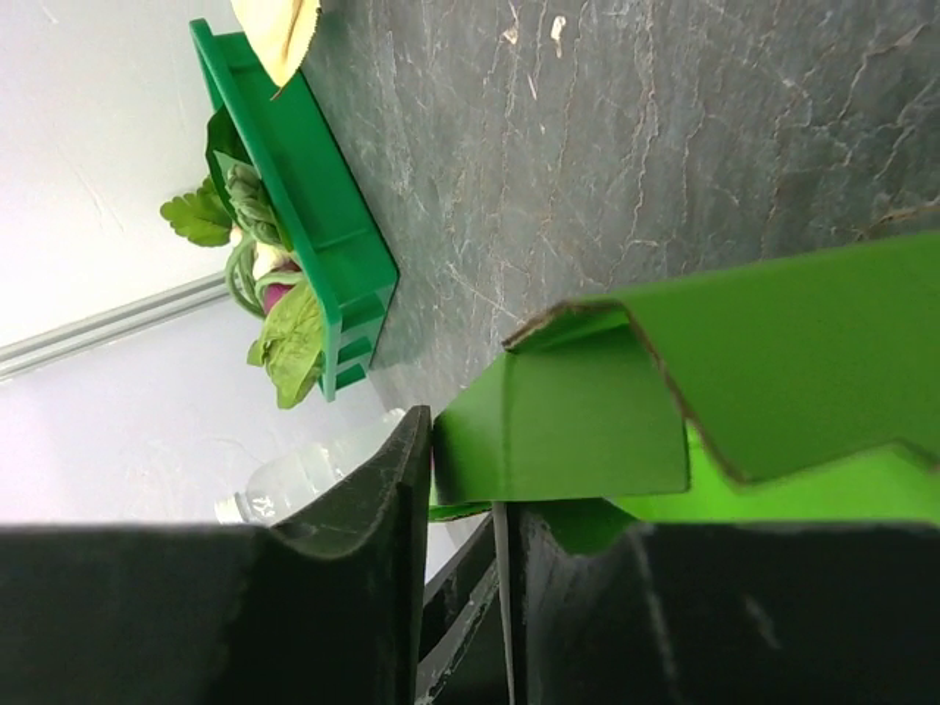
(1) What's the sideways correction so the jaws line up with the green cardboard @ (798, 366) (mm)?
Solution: 37 to the right
